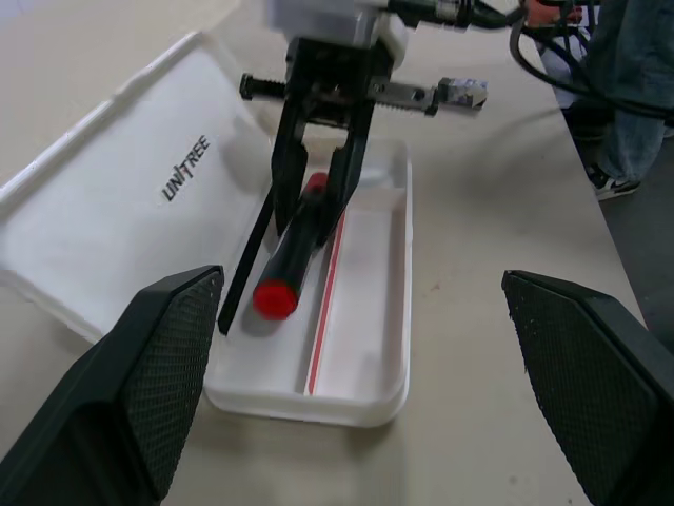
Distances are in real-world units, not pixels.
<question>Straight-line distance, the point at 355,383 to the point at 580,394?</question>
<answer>My estimate is 0.115 metres.</answer>
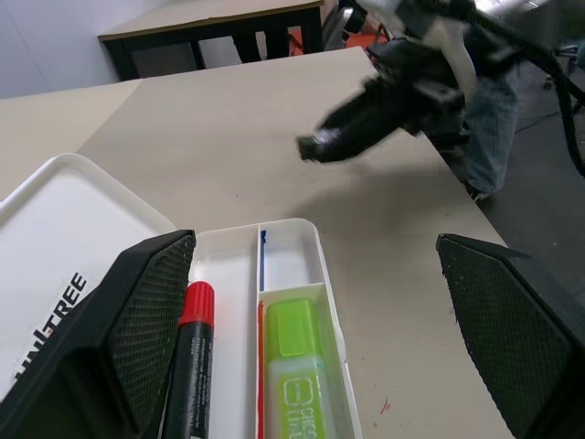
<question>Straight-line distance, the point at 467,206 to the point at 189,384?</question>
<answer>My estimate is 0.209 metres.</answer>
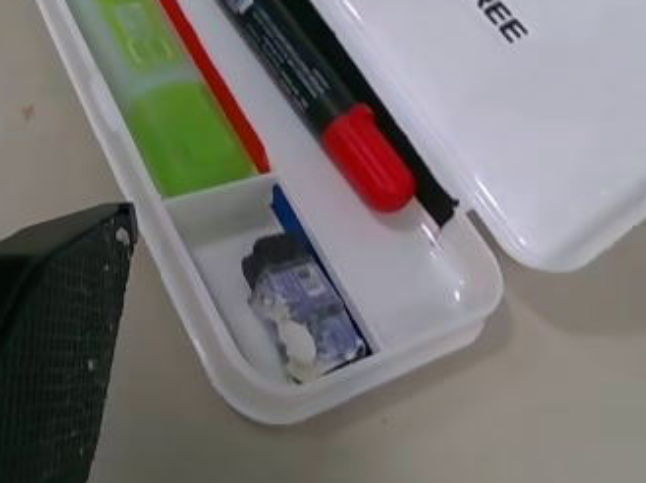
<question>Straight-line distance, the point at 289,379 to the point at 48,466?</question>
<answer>My estimate is 0.136 metres.</answer>
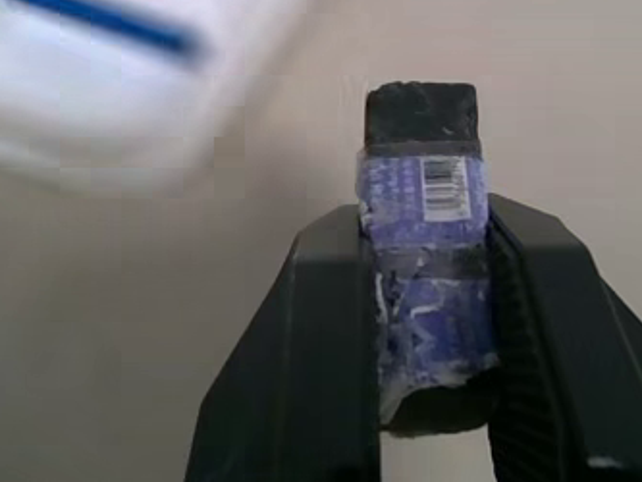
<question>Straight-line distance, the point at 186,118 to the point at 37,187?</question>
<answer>My estimate is 0.032 metres.</answer>
